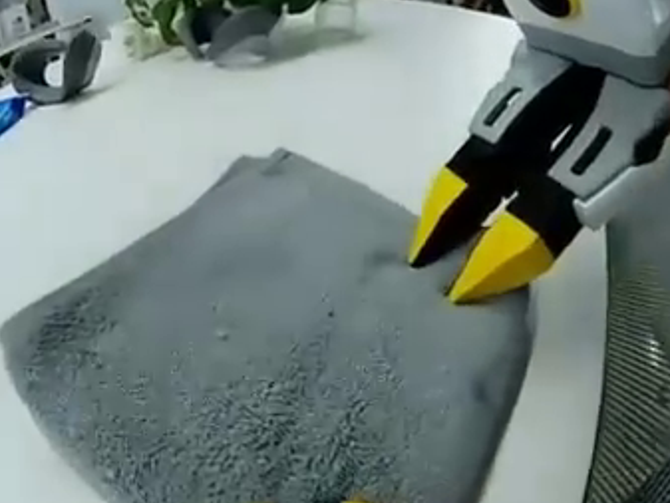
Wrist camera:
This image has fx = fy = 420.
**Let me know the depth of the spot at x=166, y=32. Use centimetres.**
59.2 centimetres

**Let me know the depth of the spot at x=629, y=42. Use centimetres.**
11.4 centimetres

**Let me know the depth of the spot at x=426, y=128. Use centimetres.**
37.2 centimetres

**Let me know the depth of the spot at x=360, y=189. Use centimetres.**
23.3 centimetres

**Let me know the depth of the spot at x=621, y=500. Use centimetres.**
11.9 centimetres

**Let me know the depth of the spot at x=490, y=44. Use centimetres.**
77.9 centimetres

